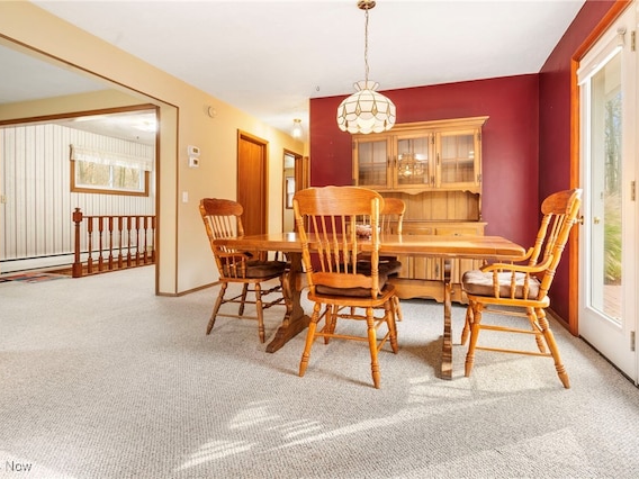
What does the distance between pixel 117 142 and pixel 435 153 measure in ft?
21.3

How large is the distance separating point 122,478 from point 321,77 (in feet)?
12.2

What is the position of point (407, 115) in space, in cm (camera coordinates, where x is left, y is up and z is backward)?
(-101, 142, -411)

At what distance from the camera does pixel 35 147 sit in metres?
6.02

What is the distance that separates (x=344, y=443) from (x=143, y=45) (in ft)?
11.4

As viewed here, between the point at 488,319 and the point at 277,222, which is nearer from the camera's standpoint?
the point at 488,319

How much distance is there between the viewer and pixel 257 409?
156cm

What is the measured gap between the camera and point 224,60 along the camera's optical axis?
11.5ft

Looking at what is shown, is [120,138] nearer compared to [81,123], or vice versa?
[81,123]

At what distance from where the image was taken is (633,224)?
1812 mm

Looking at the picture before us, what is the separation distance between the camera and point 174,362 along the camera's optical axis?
6.89ft

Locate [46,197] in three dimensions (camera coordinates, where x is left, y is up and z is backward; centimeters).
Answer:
(459, 71, -622)

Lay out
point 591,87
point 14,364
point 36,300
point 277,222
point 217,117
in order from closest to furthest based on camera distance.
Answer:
point 14,364 → point 591,87 → point 36,300 → point 217,117 → point 277,222

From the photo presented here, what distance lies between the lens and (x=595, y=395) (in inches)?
64.8

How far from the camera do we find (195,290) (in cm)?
421

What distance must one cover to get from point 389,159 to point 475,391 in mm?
2671

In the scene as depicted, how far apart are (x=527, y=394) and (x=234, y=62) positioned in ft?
11.7

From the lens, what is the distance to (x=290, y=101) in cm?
468

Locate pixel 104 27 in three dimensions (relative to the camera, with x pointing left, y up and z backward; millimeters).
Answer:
(1695, 1672, -2899)

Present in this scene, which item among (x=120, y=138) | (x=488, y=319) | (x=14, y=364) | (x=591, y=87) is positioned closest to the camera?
(x=14, y=364)

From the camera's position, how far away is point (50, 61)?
2767mm

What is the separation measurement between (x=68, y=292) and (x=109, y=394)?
9.75ft
